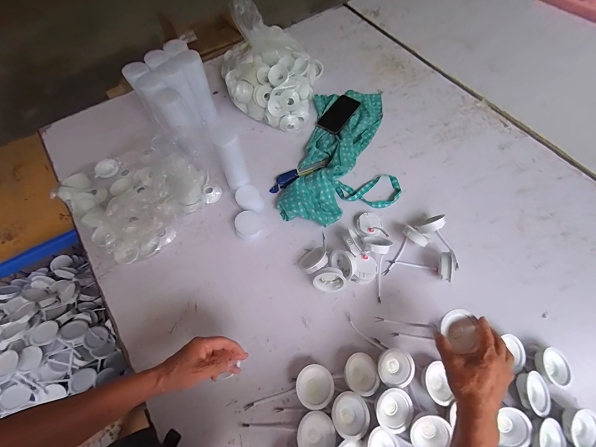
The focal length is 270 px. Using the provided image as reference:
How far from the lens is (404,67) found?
0.98 metres

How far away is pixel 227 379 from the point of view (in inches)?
21.56

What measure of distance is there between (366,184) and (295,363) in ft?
1.59

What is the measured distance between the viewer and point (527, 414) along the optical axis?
1.649 feet

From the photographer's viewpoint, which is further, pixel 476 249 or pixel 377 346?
pixel 476 249

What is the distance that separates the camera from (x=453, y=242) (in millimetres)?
680

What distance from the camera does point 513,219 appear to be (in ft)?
2.30

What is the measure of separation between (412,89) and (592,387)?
2.994 feet

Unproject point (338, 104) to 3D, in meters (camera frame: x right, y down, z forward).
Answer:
(0.135, -0.395, 0.897)

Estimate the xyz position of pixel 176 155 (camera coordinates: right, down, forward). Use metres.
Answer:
(-0.321, -0.178, 0.722)

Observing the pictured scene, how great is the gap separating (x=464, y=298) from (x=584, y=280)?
28.9 centimetres

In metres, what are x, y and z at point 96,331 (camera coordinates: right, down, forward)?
(-0.674, 0.361, 0.918)

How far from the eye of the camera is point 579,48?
1.05m

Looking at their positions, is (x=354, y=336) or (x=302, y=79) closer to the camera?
(x=354, y=336)

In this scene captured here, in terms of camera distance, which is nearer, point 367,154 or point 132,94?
point 367,154

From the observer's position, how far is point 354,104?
2.941ft

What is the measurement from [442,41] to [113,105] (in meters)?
1.23

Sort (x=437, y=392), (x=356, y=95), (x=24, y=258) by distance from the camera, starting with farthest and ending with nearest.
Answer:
1. (x=24, y=258)
2. (x=356, y=95)
3. (x=437, y=392)

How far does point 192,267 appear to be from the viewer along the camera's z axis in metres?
0.66

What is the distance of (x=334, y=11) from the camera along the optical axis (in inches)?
46.01

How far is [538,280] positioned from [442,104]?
60.4 cm

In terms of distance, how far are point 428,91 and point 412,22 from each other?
1.378ft

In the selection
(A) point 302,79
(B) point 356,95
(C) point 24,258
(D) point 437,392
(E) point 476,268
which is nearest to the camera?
(D) point 437,392
